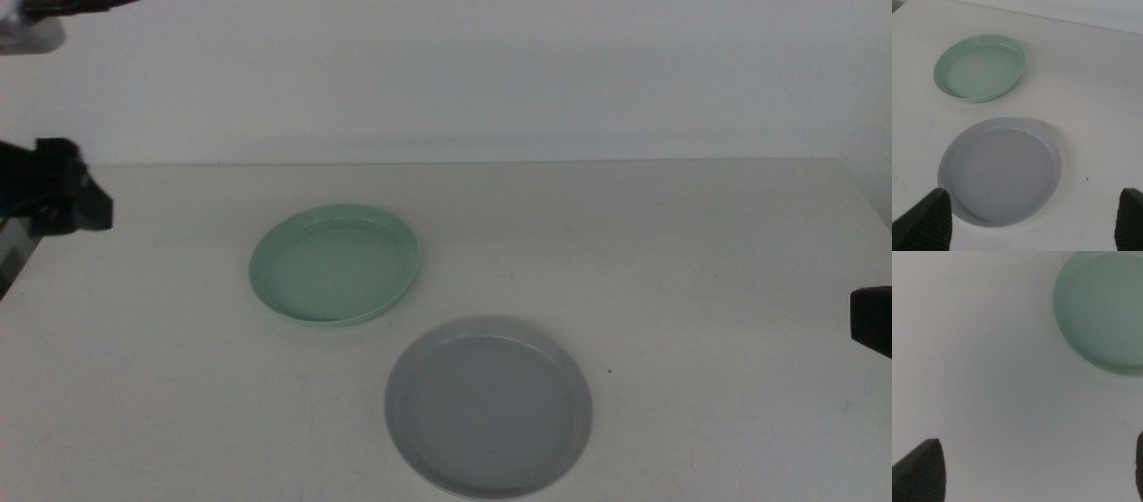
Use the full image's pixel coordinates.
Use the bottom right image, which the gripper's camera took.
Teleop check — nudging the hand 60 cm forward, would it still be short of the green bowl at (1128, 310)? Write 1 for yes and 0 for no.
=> 0
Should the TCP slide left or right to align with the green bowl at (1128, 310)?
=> right
